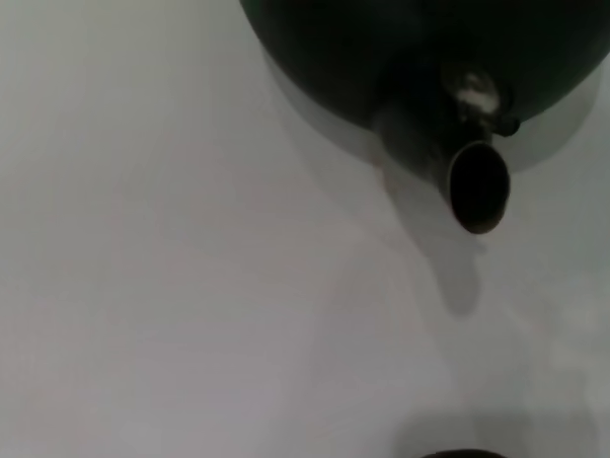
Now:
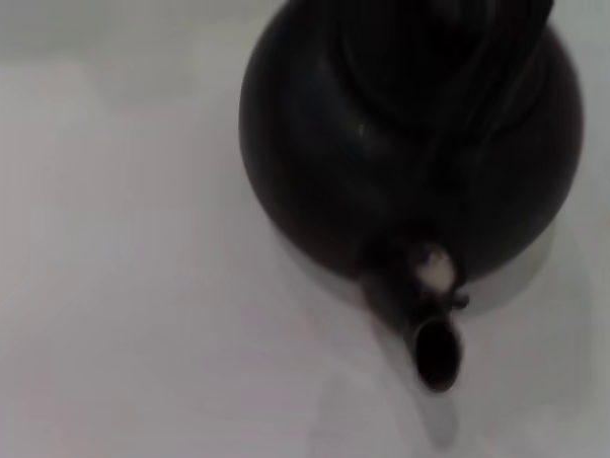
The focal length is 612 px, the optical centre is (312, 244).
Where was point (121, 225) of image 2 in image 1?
[89, 56]
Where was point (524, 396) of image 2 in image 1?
[554, 262]
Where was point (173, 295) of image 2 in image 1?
[154, 140]
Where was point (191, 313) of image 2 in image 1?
[175, 162]
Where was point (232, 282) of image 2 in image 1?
[223, 127]
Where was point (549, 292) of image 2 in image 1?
[590, 147]
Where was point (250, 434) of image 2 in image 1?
[245, 296]
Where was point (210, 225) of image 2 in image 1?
[196, 60]
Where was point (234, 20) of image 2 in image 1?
out of view
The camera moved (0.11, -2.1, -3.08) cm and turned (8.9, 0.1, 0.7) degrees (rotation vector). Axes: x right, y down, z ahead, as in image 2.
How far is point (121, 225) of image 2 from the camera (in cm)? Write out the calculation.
Same point in image 1: (89, 56)
Lens distortion: small
Without the rotation = (89, 56) rotated by (-8.9, -0.1, -0.7) degrees = (94, 159)
Parallax in y = 159 − 225 = -66 px
Pixels from centre = 159 − 244 = -85 px
Depth = (focal length × move down − pixels from centre × move ahead) / parallax = (612 × (-2.1) − (-85) × (-3.08)) / (-66) = (-1285.2 − 261.8) / (-66) = -1547 / (-66) = 23.4 cm
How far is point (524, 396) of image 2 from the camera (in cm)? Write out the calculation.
Same point in image 1: (554, 262)
Lens distortion: small
Without the rotation = (554, 262) rotated by (-8.9, -0.1, -0.7) degrees = (558, 355)
Parallax in y = 355 − 396 = -41 px
Pixels from centre = 355 − 244 = 111 px
Depth = (focal length × move down − pixels from centre × move ahead) / parallax = (612 × (-2.1) − 111 × (-3.08)) / (-41) = (-1285.2 − (-341.88)) / (-41) = -943.32 / (-41) = 23.0 cm
